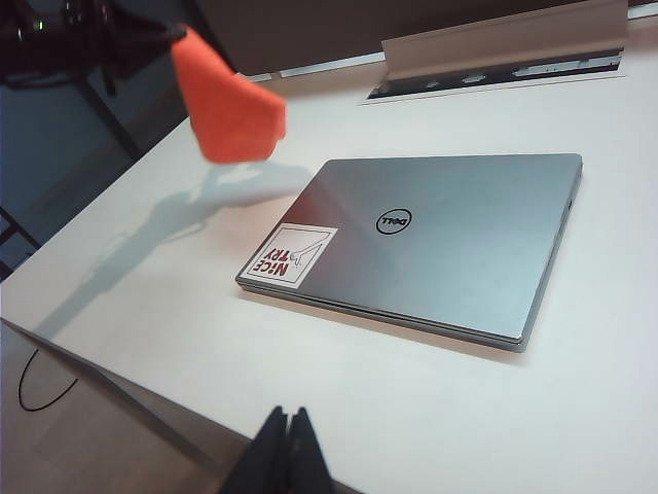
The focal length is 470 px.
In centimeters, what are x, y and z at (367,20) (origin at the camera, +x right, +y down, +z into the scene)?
(5.8, -40.2, 83.7)

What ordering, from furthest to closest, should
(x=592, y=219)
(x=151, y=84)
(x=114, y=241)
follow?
(x=151, y=84), (x=114, y=241), (x=592, y=219)

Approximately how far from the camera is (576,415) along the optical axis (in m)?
0.313

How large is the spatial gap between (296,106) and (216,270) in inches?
17.20

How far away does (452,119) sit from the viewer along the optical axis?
2.131ft

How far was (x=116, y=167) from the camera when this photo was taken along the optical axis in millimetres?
3129

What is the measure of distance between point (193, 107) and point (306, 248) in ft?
0.715

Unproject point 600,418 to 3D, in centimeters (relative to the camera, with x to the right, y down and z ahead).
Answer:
(17.3, 11.2, 30.5)

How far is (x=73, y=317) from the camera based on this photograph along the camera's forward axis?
664 mm

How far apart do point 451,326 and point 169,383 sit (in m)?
0.299

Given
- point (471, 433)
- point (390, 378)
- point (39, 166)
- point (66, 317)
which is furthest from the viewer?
point (39, 166)

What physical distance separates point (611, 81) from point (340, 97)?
1.457ft

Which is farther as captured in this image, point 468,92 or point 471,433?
point 468,92

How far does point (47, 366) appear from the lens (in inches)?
78.54

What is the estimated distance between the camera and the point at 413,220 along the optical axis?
49.2 cm

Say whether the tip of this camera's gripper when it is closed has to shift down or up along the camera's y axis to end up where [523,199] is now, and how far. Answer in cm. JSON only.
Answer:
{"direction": "up", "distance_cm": 8.2}

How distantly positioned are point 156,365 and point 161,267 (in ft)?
0.619

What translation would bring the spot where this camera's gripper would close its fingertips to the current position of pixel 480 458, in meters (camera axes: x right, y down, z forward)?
(0.107, 0.106, 0.221)

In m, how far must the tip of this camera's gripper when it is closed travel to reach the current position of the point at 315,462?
0.016

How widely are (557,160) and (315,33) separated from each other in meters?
0.613

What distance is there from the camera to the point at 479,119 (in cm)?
62.2

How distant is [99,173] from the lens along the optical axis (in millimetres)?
3046

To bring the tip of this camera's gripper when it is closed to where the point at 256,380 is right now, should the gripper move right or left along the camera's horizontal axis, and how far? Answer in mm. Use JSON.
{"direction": "left", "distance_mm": 66}

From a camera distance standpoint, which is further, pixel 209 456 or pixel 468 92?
pixel 209 456

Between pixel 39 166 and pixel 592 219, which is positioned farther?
pixel 39 166

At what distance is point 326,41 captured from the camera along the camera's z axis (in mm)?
922

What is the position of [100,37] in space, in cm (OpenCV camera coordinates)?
(-23.4, -20.7, 46.8)
